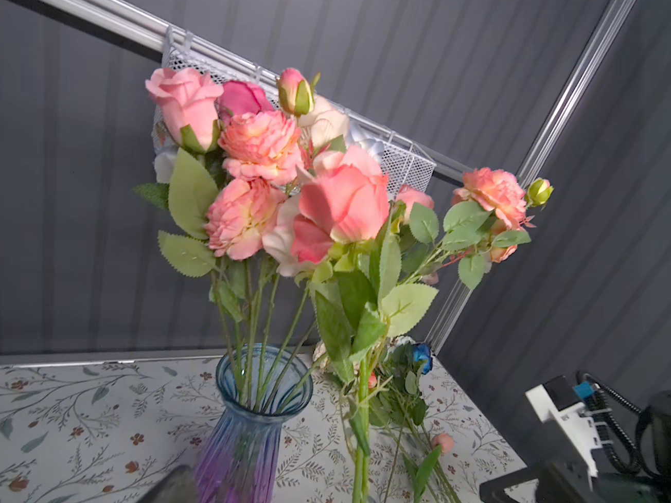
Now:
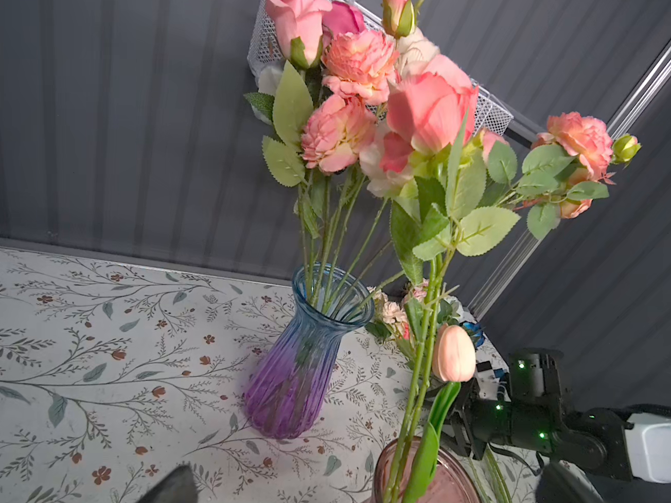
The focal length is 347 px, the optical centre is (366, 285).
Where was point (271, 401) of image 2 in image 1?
out of view
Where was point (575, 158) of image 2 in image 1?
[492, 212]
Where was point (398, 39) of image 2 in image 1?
[298, 117]
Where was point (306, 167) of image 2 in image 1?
[215, 255]
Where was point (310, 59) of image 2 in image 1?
[205, 144]
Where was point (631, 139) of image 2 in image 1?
[543, 183]
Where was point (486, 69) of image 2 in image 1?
[407, 116]
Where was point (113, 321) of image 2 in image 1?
[12, 442]
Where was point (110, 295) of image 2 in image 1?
[10, 409]
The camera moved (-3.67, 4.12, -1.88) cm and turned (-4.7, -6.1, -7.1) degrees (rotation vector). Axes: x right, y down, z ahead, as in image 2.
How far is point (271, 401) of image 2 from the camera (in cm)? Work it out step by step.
Match in image 1: out of view, so can't triangulate
Estimated depth: about 43.5 cm
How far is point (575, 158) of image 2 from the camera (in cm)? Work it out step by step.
Match in image 1: (492, 212)
Lens distortion: small, but non-square pixels can throw off triangulation
Estimated depth: about 34.8 cm
